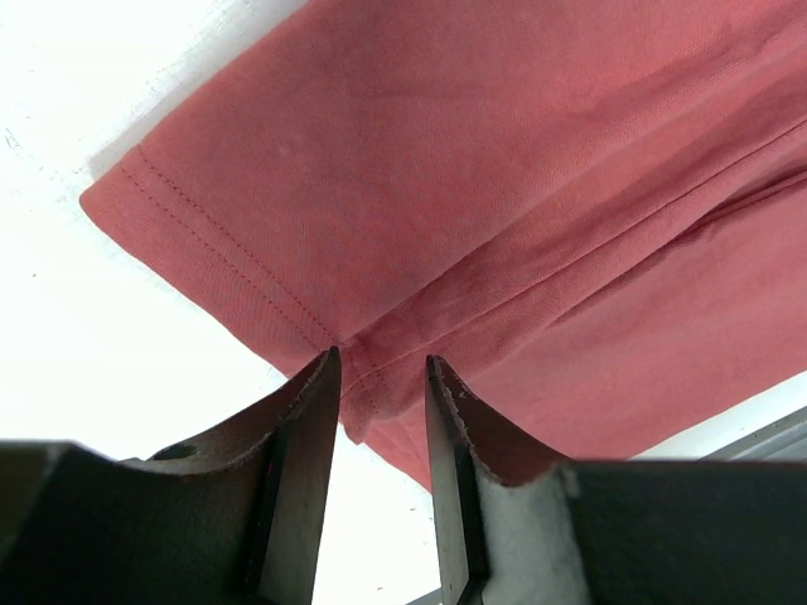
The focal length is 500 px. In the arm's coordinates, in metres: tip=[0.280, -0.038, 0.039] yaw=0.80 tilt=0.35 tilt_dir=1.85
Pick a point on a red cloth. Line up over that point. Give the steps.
Red cloth: at (547, 195)
Spot straight below the gripper: (374, 327)
Gap right in the picture ≈ 0.056 m
Gap up in the picture ≈ 0.042 m
Picture right, in the arm's axes = (cos(yaw), sin(yaw)) = (cos(0.80), sin(0.80)) = (0.697, 0.717)
Picture up, in the arm's axes = (-sin(yaw), cos(yaw)) = (-0.717, 0.697)
Move = gap right · picture right + gap up · picture up = 0.056 · (0.697, 0.717) + 0.042 · (-0.717, 0.697) = (0.009, 0.069) m
New position = tip + move = (0.280, -0.038) + (0.009, 0.069) = (0.289, 0.031) m
Length of the move = √(0.009² + 0.069²) = 0.070 m
Already lined up (within 0.02 m)? 0.070 ≥ 0.02, so no
